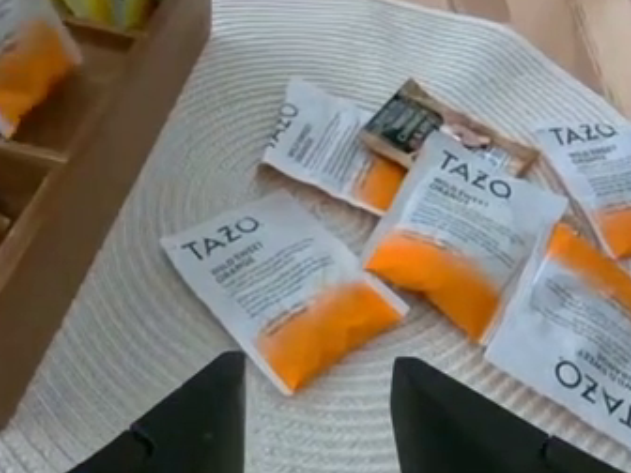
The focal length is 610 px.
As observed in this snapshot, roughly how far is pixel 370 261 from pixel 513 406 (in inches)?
3.07

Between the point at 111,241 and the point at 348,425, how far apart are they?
4.84 inches

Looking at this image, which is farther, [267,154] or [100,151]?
[267,154]

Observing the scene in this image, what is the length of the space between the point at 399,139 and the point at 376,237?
6.4 cm

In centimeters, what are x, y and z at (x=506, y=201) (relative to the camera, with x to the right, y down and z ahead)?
(8.5, -1.5, 28.0)

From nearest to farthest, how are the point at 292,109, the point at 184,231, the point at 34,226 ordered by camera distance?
the point at 34,226, the point at 184,231, the point at 292,109

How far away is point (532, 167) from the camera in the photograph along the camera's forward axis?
31.1 centimetres

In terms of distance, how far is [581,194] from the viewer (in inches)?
11.76

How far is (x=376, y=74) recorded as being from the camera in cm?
34.7

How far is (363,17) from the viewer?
0.382 meters

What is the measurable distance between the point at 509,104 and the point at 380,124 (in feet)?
0.273

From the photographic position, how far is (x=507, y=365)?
23.0 cm

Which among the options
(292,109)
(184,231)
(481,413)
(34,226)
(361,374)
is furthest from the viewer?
(292,109)

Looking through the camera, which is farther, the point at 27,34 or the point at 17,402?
the point at 27,34

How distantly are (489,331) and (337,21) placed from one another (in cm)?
22.3

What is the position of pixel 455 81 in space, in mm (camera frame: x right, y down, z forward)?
(77, -86, 351)

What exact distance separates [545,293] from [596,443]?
0.061 m

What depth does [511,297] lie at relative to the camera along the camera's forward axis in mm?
249

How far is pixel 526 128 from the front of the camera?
331mm

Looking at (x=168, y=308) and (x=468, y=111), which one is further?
(x=468, y=111)

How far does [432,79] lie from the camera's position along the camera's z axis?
35.0 cm

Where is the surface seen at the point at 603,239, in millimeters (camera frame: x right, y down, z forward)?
(129, 2, 282)

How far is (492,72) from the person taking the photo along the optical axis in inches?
14.24
